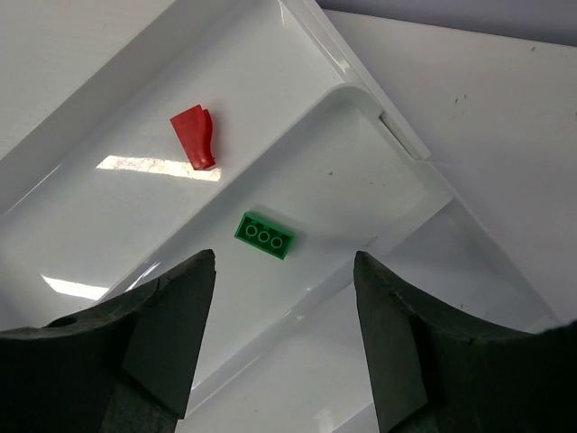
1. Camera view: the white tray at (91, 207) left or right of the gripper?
left
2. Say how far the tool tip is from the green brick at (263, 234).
2.3 inches
